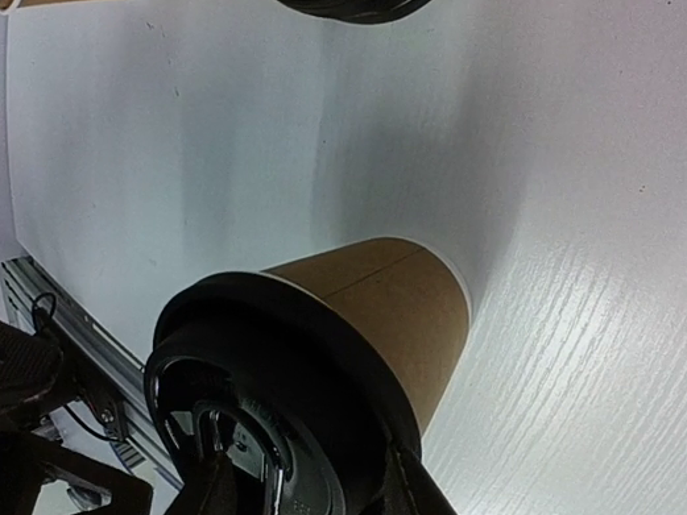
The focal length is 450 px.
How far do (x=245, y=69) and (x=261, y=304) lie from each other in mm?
152

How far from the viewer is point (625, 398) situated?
0.153 meters

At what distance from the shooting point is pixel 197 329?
0.104 meters

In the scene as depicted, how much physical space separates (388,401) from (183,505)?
0.049 meters

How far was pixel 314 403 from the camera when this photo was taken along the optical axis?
0.303ft

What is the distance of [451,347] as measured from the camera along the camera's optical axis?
16.0 centimetres

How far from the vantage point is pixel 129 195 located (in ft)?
0.973

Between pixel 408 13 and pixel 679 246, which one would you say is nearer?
pixel 679 246

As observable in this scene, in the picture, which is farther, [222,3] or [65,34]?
[65,34]

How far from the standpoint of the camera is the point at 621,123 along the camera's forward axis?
13.0 centimetres

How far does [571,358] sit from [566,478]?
0.213ft

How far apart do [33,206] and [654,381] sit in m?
0.555

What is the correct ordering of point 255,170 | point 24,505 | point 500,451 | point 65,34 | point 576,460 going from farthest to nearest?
1. point 65,34
2. point 255,170
3. point 500,451
4. point 576,460
5. point 24,505

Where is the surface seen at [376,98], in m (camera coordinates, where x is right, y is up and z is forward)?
(0.014, 0.065, 0.177)

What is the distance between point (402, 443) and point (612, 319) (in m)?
0.104

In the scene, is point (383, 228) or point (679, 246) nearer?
point (679, 246)

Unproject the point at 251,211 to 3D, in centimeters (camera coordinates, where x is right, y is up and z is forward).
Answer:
(-4.8, 2.4, 23.4)

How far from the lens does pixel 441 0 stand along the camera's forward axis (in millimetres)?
149

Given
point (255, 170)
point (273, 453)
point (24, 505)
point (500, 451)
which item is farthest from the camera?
point (255, 170)

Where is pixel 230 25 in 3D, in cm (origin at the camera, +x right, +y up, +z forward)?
(-5.7, 11.8, 20.5)

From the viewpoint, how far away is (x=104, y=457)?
49.8 cm

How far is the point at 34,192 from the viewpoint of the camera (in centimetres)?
41.1

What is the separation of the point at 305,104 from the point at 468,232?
9.2 cm
